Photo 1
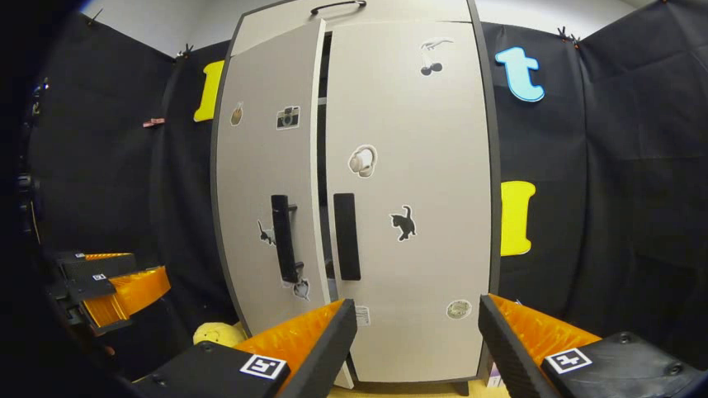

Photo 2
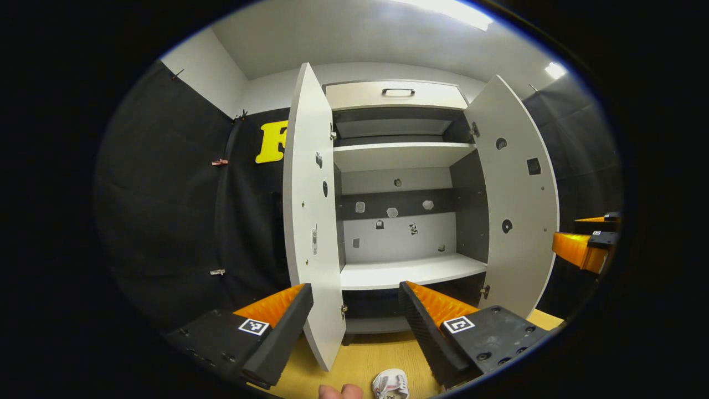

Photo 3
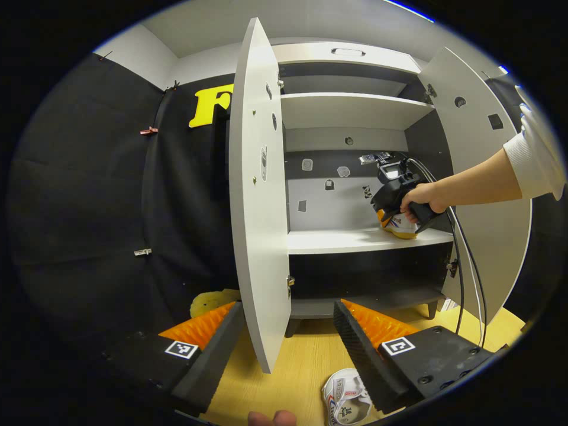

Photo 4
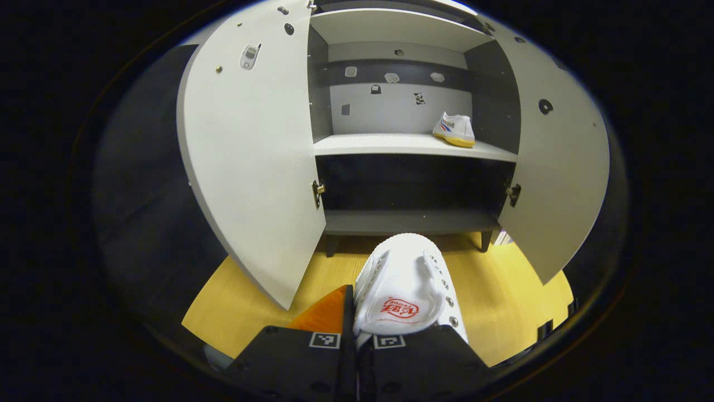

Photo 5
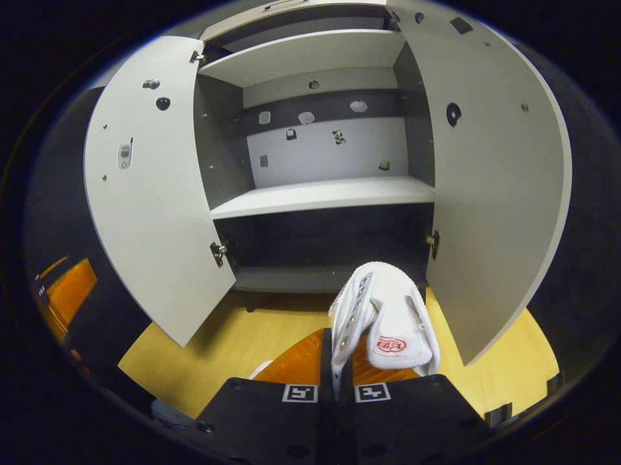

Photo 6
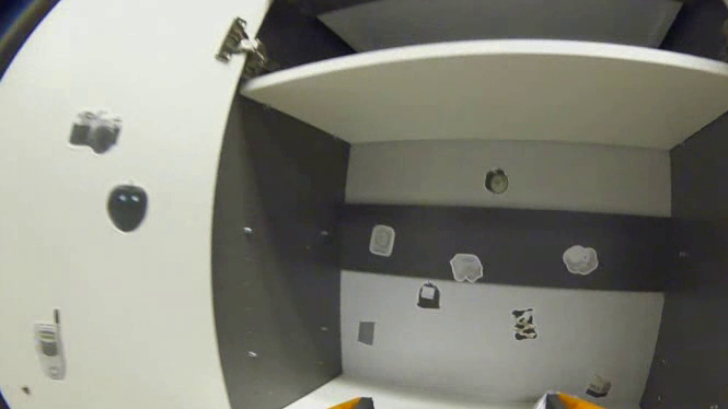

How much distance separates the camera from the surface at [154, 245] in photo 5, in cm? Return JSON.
{"value_cm": 27.2}
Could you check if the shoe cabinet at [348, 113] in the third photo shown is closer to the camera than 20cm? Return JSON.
{"value": false}
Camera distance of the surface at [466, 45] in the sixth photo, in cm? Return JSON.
{"value_cm": 24.7}
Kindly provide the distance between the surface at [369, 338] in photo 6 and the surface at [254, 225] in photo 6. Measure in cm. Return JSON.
{"value_cm": 29.6}
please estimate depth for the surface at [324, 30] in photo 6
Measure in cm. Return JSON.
{"value_cm": 45.9}
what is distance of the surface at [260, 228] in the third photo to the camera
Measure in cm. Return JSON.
{"value_cm": 22.5}
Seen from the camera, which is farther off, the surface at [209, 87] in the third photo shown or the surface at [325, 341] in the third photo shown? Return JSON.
{"value": "surface at [209, 87] in the third photo shown"}
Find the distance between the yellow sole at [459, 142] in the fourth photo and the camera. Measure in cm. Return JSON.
{"value_cm": 29.2}
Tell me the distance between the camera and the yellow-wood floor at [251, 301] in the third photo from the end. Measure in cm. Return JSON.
{"value_cm": 30.8}
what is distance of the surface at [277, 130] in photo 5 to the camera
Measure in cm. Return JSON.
{"value_cm": 57.4}
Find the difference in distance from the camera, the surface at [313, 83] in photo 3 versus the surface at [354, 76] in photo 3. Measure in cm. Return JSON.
{"value_cm": 7.7}
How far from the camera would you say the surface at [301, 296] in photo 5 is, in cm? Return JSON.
{"value_cm": 59.3}
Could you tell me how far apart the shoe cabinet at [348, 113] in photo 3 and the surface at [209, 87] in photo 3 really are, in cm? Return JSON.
{"value_cm": 87.2}
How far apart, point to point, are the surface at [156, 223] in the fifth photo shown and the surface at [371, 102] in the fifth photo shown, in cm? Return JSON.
{"value_cm": 62.7}
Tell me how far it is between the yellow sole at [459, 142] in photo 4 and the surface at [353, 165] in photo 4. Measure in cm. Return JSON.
{"value_cm": 36.4}
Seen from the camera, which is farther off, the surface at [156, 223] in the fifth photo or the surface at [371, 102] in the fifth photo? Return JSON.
{"value": "surface at [371, 102] in the fifth photo"}
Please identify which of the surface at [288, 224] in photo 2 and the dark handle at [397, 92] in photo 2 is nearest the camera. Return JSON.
{"value": "surface at [288, 224] in photo 2"}
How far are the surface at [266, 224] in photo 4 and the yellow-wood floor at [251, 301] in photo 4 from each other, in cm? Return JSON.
{"value_cm": 30.7}
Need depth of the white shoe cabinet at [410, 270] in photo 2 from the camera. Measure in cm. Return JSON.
{"value_cm": 52.7}
